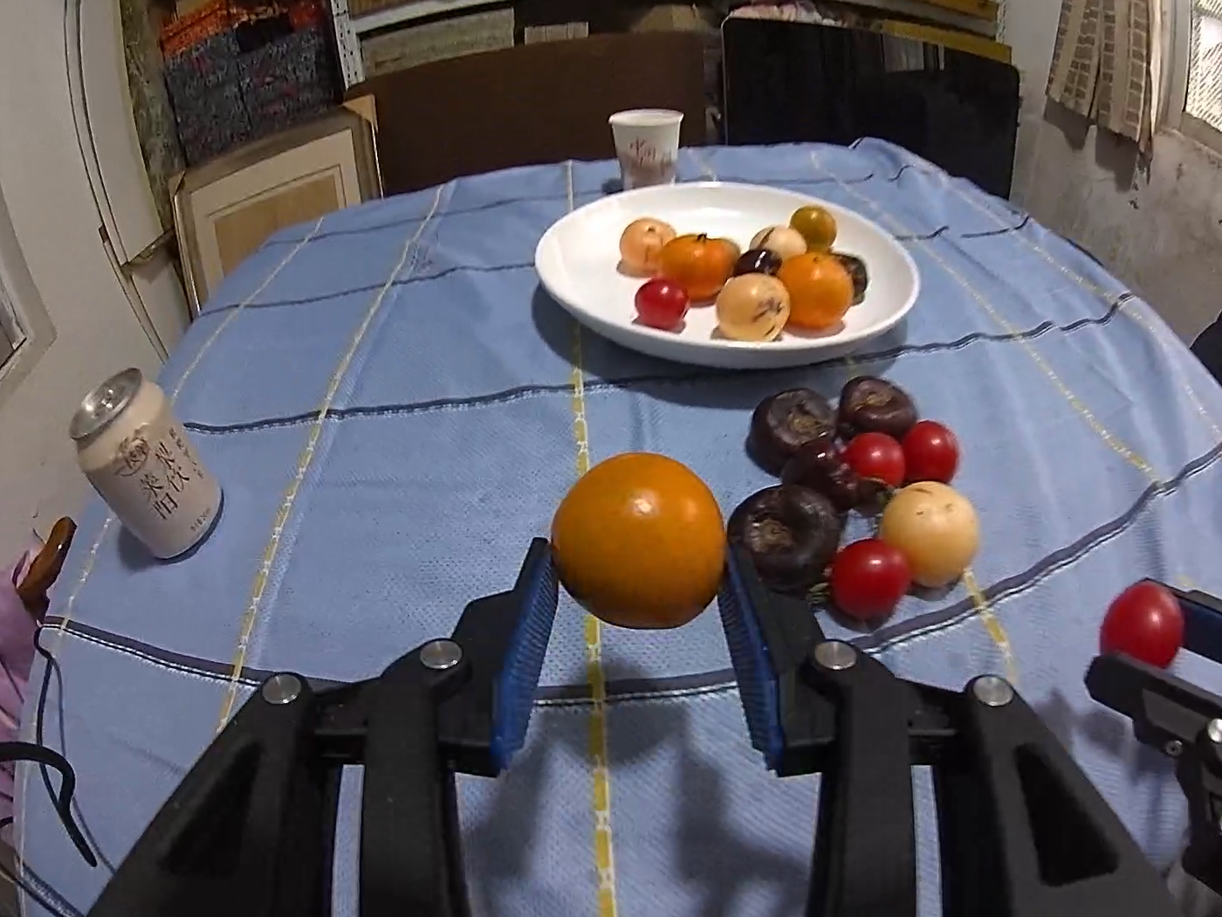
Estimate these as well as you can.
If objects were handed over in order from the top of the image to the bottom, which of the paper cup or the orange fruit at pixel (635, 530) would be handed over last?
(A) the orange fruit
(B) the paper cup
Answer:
A
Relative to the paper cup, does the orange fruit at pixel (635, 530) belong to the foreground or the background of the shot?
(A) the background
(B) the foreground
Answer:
B
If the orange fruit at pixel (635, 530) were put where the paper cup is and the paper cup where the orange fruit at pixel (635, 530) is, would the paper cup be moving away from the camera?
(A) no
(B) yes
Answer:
A
